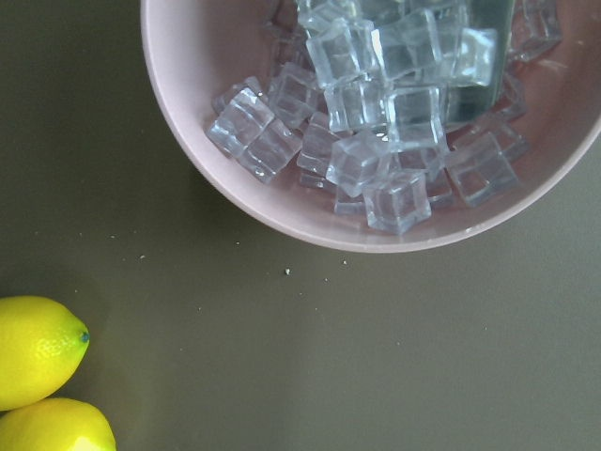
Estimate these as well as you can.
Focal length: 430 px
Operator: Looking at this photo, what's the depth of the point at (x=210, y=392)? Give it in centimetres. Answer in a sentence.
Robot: Relative to the camera, the point at (x=210, y=392) sits at a depth of 29.5 centimetres.
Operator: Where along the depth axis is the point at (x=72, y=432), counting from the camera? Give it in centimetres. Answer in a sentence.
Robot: Looking through the camera, the point at (x=72, y=432) is about 25.9 centimetres away.
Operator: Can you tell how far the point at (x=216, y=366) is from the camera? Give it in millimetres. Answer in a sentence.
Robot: In this image, the depth of the point at (x=216, y=366) is roughly 294 millimetres.
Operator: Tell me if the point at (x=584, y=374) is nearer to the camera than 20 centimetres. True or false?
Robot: False.
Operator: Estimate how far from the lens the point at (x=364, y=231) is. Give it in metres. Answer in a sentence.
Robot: The point at (x=364, y=231) appears at a camera distance of 0.203 metres.
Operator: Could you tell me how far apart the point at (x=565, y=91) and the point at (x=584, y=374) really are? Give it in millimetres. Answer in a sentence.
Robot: In the real scene, the point at (x=565, y=91) and the point at (x=584, y=374) are separated by 178 millimetres, point to point.
